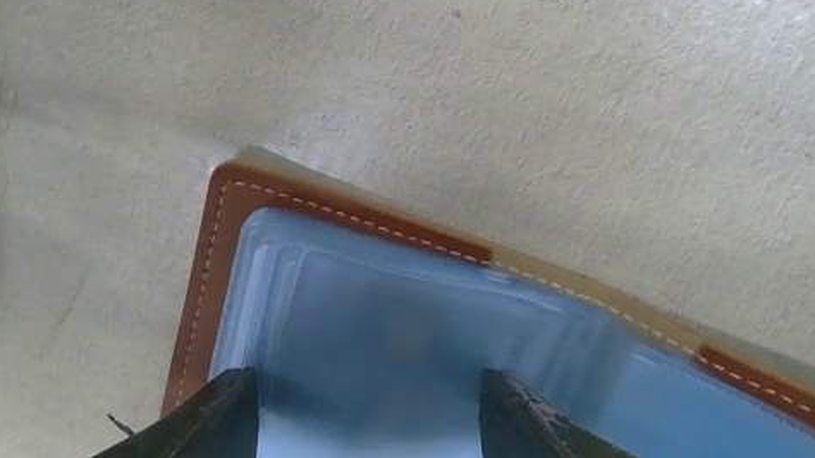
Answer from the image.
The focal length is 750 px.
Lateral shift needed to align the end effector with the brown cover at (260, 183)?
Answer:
Left: 22 millimeters.
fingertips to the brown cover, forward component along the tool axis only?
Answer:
33 millimeters.
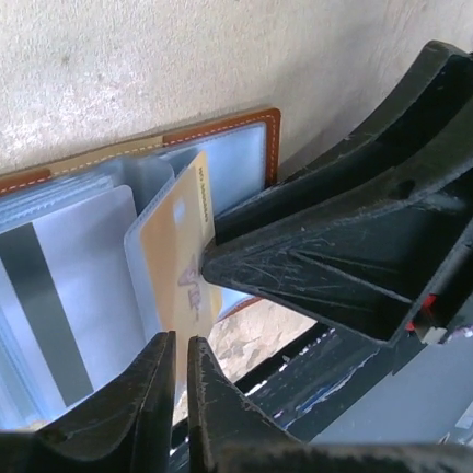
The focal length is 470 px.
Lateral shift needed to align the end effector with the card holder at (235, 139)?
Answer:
Right: 20 millimeters.
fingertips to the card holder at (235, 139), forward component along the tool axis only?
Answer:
85 millimeters.
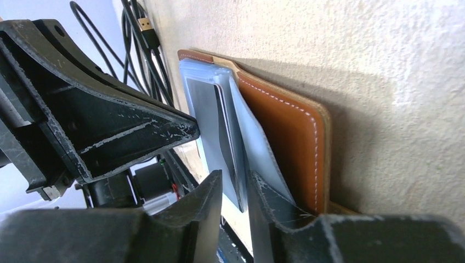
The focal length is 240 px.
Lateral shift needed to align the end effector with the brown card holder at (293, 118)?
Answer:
Right: 24 millimeters.
